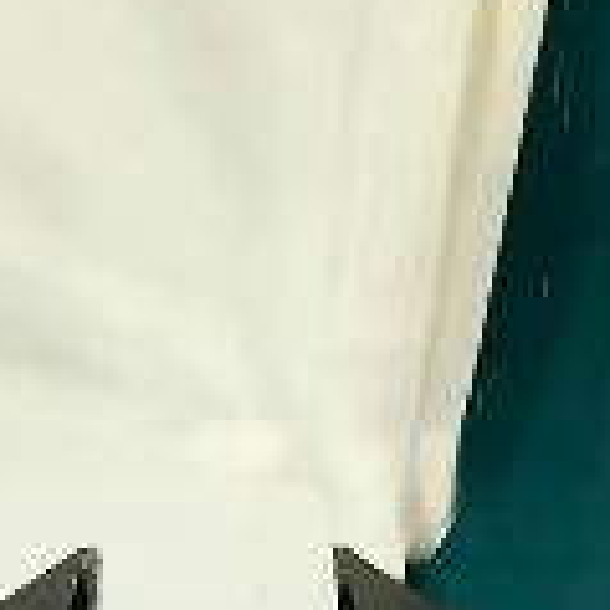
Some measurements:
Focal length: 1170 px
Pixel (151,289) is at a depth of 26 centimetres.
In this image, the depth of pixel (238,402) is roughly 27 centimetres.
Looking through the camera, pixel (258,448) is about 27 centimetres away.
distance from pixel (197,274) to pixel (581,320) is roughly 8 centimetres
